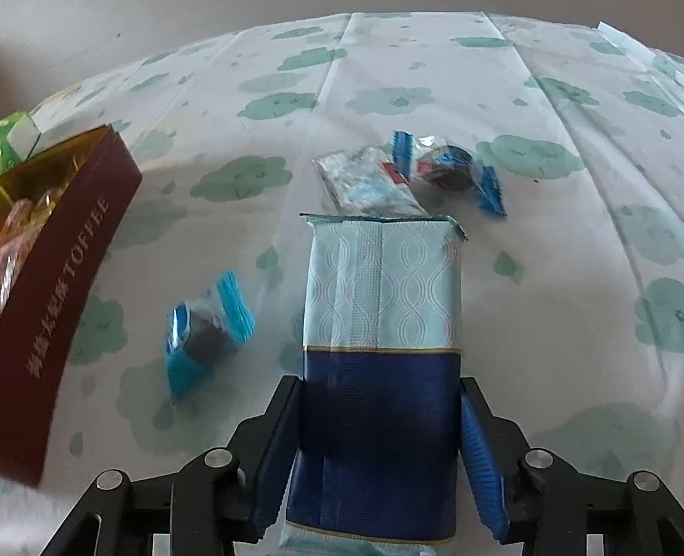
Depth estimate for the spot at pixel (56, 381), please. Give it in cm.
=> 15.9 cm.
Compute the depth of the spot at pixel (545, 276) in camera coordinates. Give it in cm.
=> 15.5 cm.
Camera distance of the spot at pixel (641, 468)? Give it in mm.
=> 97 mm.
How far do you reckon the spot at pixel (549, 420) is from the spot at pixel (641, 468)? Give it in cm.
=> 4.6 cm.
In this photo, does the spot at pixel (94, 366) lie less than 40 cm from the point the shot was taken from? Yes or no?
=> Yes.
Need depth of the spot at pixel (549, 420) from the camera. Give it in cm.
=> 11.9 cm.
